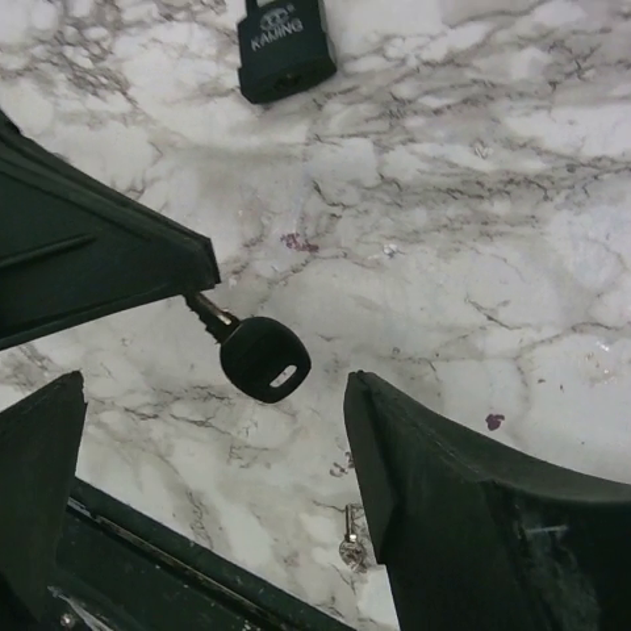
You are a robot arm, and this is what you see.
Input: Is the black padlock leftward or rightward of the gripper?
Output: right
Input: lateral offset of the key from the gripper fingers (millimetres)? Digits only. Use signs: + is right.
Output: 14
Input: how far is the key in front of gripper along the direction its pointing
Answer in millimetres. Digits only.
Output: 16
